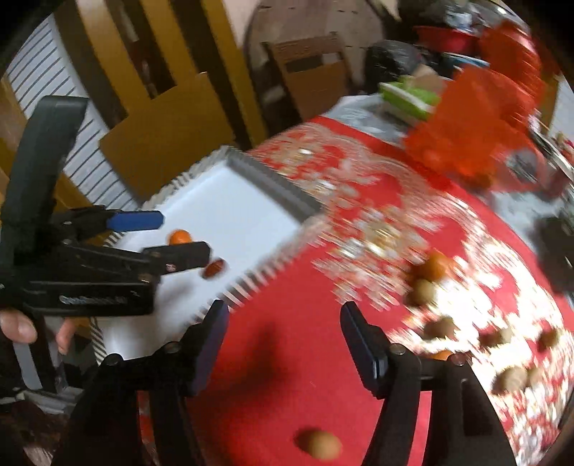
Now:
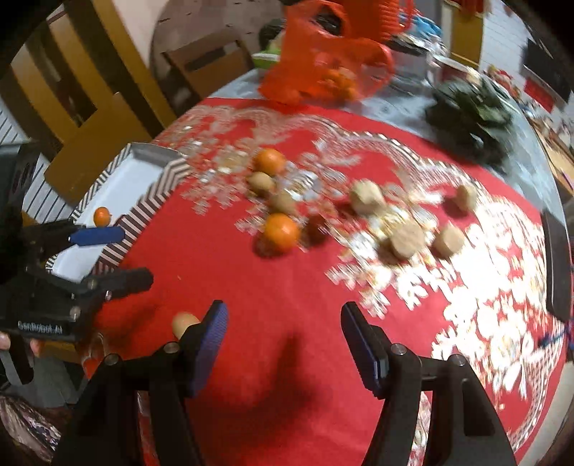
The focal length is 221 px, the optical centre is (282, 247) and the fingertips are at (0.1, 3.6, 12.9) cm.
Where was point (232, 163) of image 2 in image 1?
[383, 242]
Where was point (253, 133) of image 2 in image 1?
[402, 203]
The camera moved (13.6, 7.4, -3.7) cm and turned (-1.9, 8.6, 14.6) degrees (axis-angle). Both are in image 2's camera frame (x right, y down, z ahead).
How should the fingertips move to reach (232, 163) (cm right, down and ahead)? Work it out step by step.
Match in image 1: (383, 242)
Lens distortion: too large to triangulate
Depth by eye ≈ 27.1 cm
Right of the camera ≈ -6.6 cm
Down from the camera ≈ -11.0 cm
Offset = (right, down, depth) − fingertips = (-6.6, -11.0, 27.1) − (0.1, 3.6, 12.9) = (-6.7, -14.6, 14.2) cm
Between the fingers? no
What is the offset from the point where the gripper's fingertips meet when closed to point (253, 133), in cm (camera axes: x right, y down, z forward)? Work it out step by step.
Match in image 1: (402, 203)
Lens distortion: too large to triangulate
Depth by eye ≈ 29.5 cm
Right of the camera ≈ -4.3 cm
Down from the camera ≈ -16.9 cm
Offset = (right, down, depth) − fingertips = (-4.3, -16.9, 29.5) − (0.1, 3.6, 12.9) = (-4.4, -20.5, 16.6) cm
Between the fingers? no
